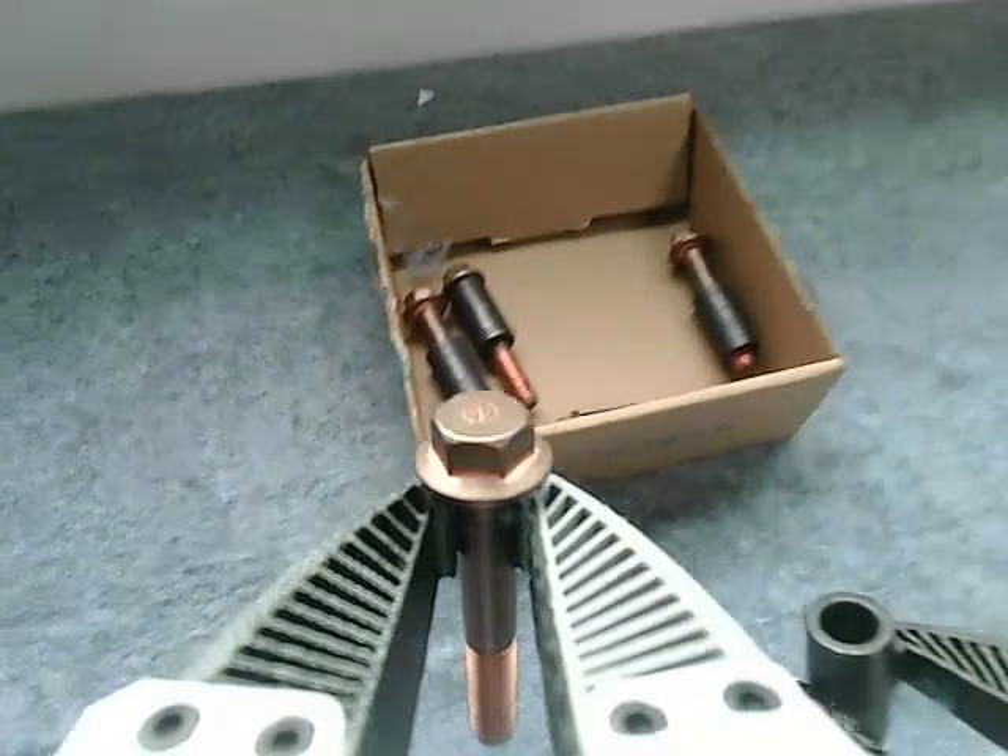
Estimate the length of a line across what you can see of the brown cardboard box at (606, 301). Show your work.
True span ≈ 15.9 cm
Opposite edges: (574, 114), (635, 471)
Span in pixels = √((635 - 574)² + (471 - 114)²) = 362 px
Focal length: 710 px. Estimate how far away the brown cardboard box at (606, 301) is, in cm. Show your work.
Distance = focal length × true span / span in pixels = 710 × 15.9 / 362 = 31.2 cm
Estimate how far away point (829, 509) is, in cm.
27.8
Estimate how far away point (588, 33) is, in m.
0.432
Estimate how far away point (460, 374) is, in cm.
28.8
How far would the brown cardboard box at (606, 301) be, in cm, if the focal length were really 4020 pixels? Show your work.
Distance = focal length × true span / span in pixels = 4020 × 15.9 / 362 = 176.6 cm
